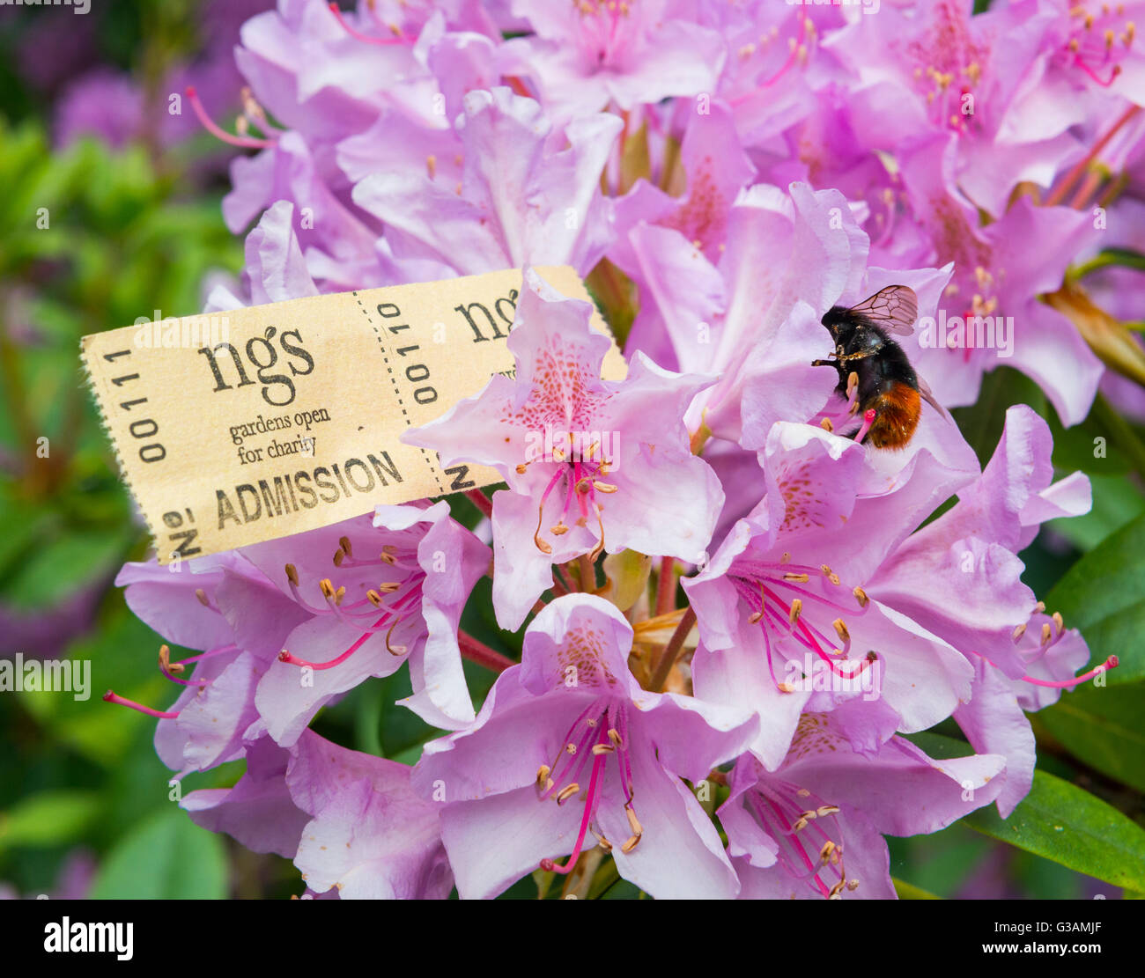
> Ignore everything else; how wide is the pink rhododendron flower near 577,452 (centimetres)? A rough figure will do.
4
> Out of the green leaf near 164,863 and the bumblebee, which is closer in?
bumblebee
> How far back from the lens is the paper admission ticket near 301,404 (centimetres)? A rough figure will do.
25
> Guess the length of the paper admission ticket near 301,404. Report lengths in centimetres. A rough figure will do.
7
